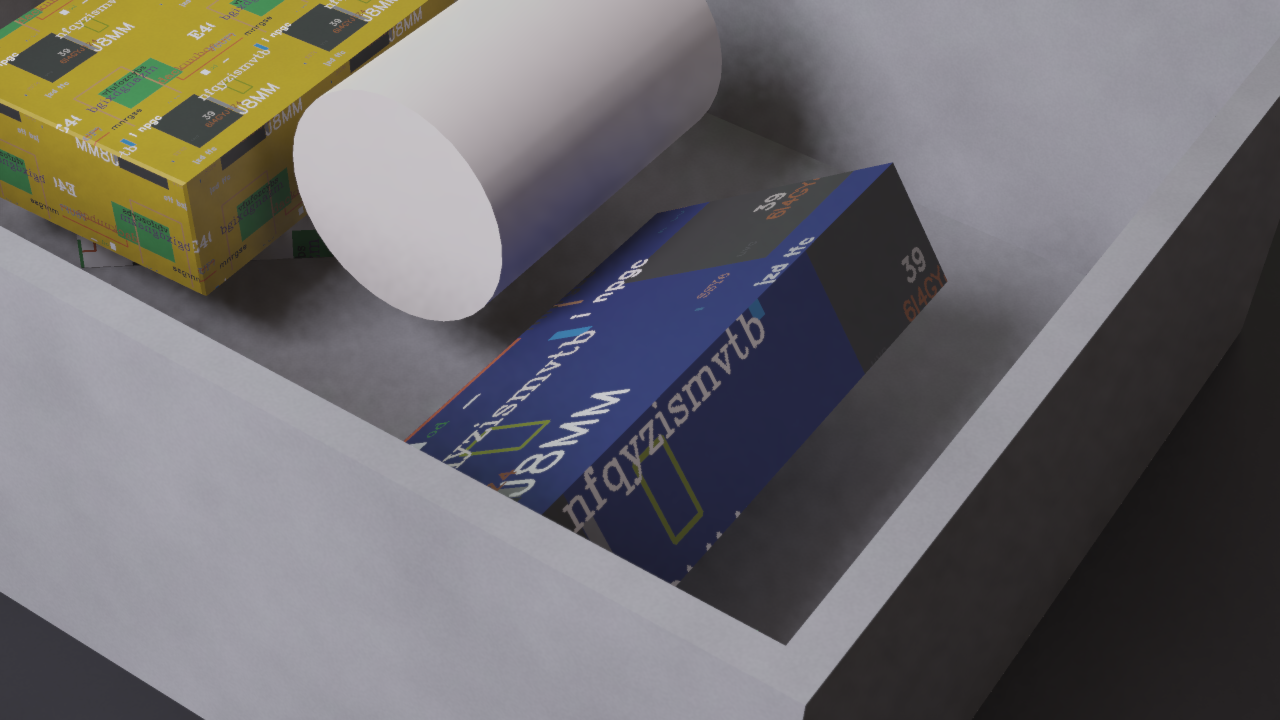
Measured from the camera, the farther of the surface at [694, 496] and the surface at [387, 321] is the surface at [387, 321].
The camera sees the surface at [685, 438] at a depth of 0.488 m.
The segment joining the box at pixel [693, 364] and the mug at pixel [496, 139] has a length of 0.092 m.
As far as I can tell, the mug at pixel [496, 139] is 0.543 m from the camera.
